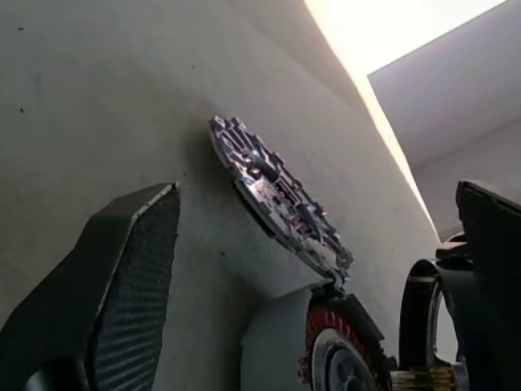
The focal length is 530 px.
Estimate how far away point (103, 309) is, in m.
0.066
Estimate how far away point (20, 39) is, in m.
0.163
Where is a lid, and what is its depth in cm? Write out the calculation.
Position in the image: (281, 205)
Edge pixels: (211, 120), (345, 280)
Apparent size = √((345 - 211)² + (280 - 120)²) = 209 px
Actual size ≈ 8.8 cm
Distance from the camera = focal length × actual size / apparent size = 530 × 8.8 / 209 = 22.3 cm
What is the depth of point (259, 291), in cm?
21.8
